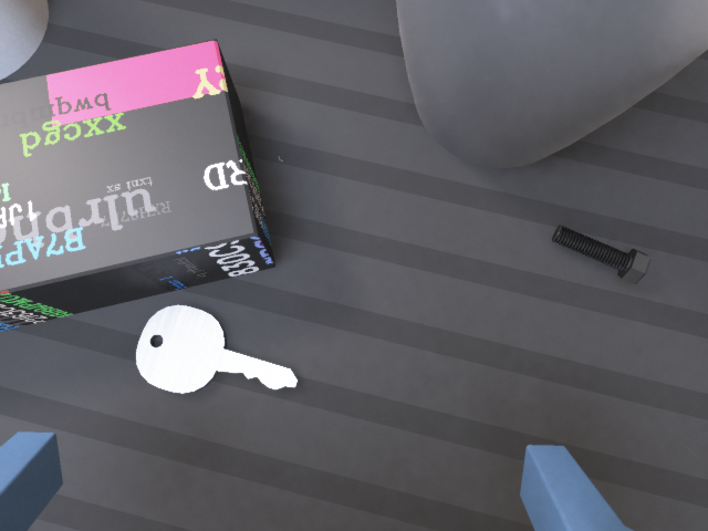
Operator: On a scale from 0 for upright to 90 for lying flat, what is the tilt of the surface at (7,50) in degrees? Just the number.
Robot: 0
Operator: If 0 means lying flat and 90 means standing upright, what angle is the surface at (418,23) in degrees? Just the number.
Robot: 84
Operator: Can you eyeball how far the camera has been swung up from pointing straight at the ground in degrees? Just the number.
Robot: 14
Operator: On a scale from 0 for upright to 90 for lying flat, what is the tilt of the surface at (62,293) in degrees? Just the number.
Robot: 0
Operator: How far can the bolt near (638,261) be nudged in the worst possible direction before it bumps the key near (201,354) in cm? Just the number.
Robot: 8.9
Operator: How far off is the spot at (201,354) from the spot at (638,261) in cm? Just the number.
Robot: 13.4
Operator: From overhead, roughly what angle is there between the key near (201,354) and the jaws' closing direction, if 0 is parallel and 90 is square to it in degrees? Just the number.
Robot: 15
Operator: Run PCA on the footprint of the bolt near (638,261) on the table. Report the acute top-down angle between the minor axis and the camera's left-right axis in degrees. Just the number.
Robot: 65
